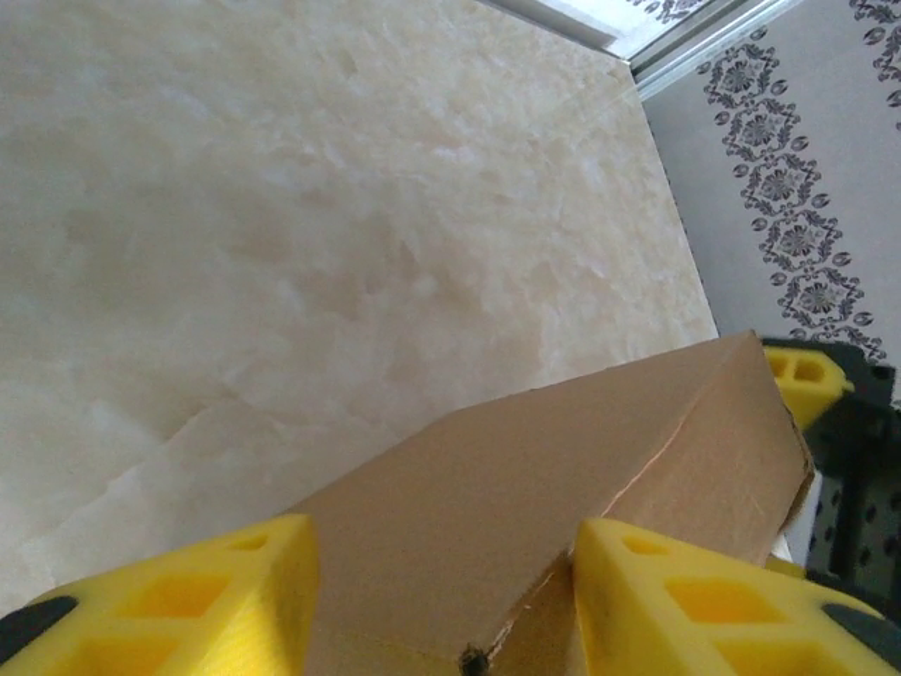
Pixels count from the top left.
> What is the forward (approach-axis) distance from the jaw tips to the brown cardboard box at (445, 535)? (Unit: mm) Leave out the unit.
20
